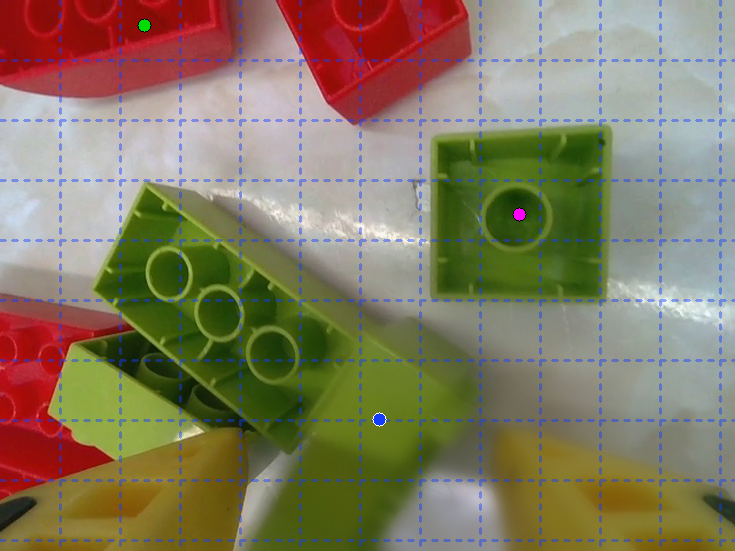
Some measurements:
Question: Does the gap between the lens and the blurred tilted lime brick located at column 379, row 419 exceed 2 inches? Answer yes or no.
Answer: yes

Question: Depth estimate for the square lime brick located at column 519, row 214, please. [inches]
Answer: 4 inches

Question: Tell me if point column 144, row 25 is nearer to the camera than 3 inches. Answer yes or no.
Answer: no

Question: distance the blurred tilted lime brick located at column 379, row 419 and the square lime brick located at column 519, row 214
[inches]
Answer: 2 inches

